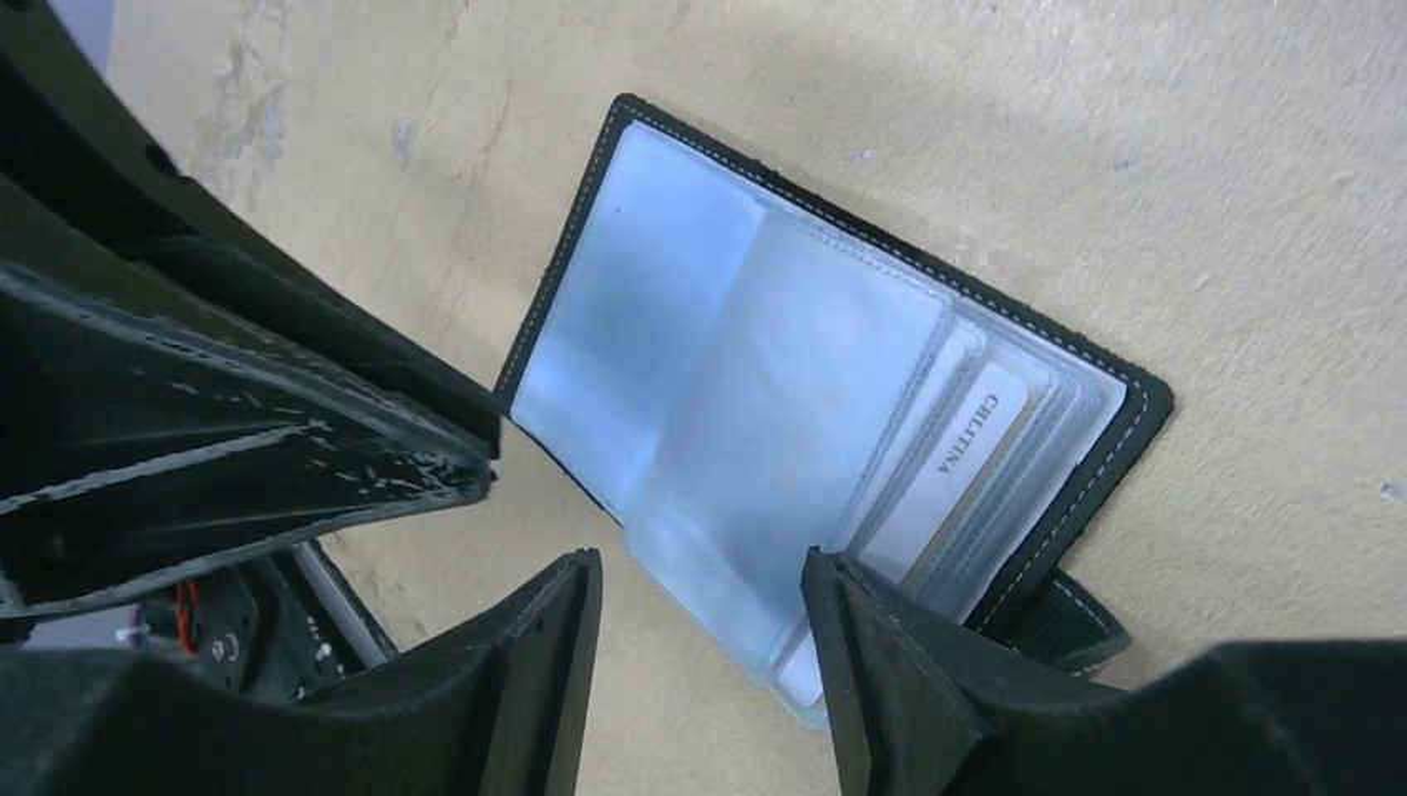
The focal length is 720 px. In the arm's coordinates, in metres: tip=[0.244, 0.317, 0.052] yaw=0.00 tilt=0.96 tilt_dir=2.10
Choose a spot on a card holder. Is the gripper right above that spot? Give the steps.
Card holder: pixel (788, 390)
Where the gripper would land: (764, 566)
Error right in the image ≈ 0.007 m
Error up in the image ≈ 0.040 m
Image right, in the arm's axes = (cos(yaw), sin(yaw)) = (cos(0.00), sin(0.00)) = (1.000, 0.000)
Image up, in the arm's axes = (-sin(yaw), cos(yaw)) = (0.000, 1.000)
Move = error right * image right + error up * image up = 0.007 * (1.000, 0.000) + 0.040 * (0.000, 1.000) = (0.007, 0.040) m
Goal = tip + move = (0.244, 0.317) + (0.007, 0.040) = (0.251, 0.357) m
Distance to move = sqrt(0.007^2 + 0.040^2) = 0.041 m
Lined up (within 0.02 m)? 0.041 >= 0.02, so no
